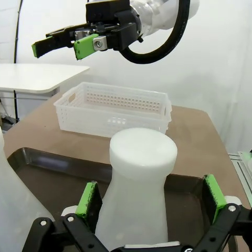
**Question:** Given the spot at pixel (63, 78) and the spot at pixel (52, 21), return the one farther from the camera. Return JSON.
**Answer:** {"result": "spot at pixel (52, 21)"}

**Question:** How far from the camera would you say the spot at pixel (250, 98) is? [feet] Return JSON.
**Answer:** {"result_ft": 4.1}

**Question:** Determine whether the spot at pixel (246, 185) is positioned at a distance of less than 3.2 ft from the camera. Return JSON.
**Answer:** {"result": true}

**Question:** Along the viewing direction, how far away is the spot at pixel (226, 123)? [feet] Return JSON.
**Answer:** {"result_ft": 4.5}

